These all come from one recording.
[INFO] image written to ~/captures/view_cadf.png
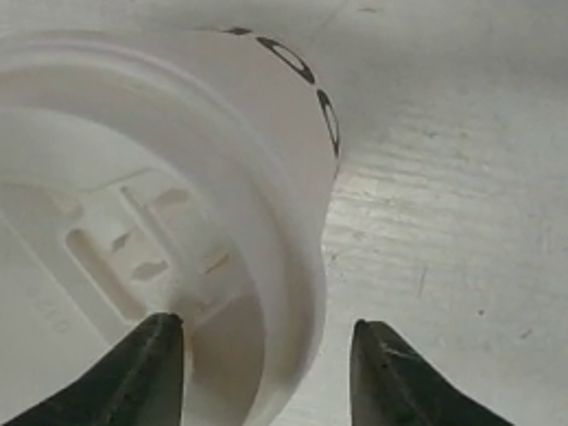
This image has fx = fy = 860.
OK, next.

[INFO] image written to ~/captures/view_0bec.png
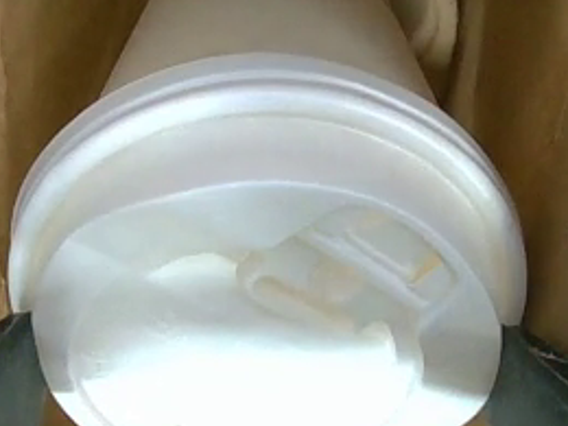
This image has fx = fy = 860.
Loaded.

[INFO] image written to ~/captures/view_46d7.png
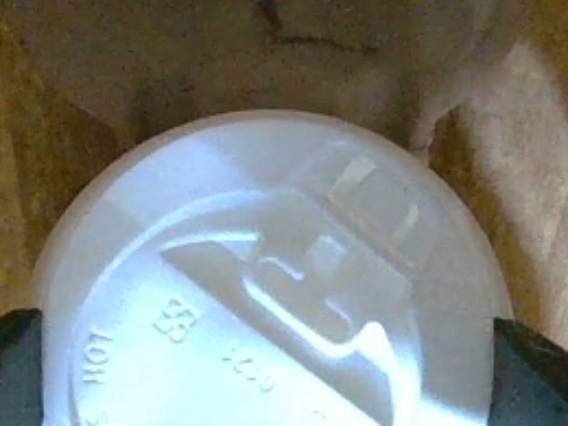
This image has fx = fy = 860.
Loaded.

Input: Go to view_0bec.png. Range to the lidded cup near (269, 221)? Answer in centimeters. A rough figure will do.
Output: About 13 centimeters from the camera.
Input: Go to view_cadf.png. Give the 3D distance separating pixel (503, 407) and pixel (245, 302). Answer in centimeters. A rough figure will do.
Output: roughly 16 centimeters
